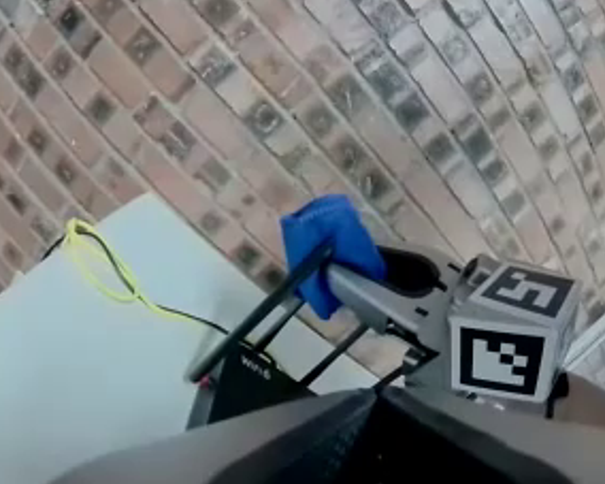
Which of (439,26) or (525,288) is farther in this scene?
(439,26)

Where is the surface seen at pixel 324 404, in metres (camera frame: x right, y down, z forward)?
(0.005, 0.050, 0.095)

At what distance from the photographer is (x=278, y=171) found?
510 millimetres

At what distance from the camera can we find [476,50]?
1.377ft

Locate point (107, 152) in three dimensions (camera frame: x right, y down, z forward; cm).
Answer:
(-32.4, -14.0, 50.0)

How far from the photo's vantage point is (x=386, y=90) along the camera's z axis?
0.455 metres

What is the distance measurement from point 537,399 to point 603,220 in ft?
2.182

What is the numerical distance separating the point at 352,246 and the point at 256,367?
0.627 feet

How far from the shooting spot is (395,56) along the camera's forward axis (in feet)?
1.422

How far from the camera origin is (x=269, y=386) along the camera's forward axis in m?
0.353

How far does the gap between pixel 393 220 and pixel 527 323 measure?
1.299ft

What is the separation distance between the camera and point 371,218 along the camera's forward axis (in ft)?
1.766

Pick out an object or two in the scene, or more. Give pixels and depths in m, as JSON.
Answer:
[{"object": "router", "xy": [258, 369], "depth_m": 0.361}]

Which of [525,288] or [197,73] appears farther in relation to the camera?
[197,73]

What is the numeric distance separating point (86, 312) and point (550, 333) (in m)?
0.377

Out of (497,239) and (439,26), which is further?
(497,239)

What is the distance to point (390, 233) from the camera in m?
0.549

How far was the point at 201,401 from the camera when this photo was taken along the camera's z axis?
302 millimetres
